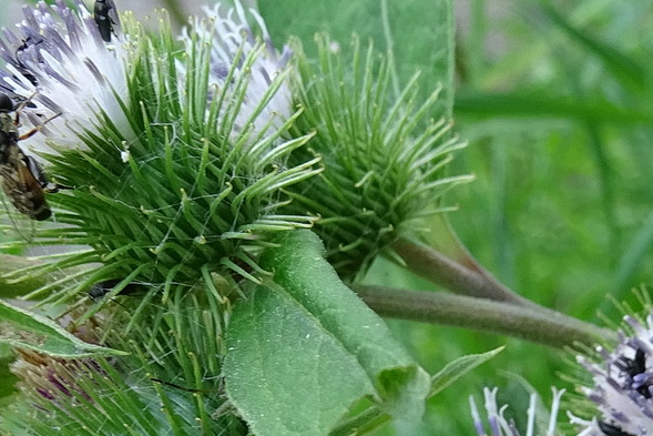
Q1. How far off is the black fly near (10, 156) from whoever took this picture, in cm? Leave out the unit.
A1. 12.2

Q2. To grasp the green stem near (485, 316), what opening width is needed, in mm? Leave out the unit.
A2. 2

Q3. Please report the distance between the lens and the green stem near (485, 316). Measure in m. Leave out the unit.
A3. 0.134

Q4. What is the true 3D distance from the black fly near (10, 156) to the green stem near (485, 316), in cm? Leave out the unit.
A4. 3.9

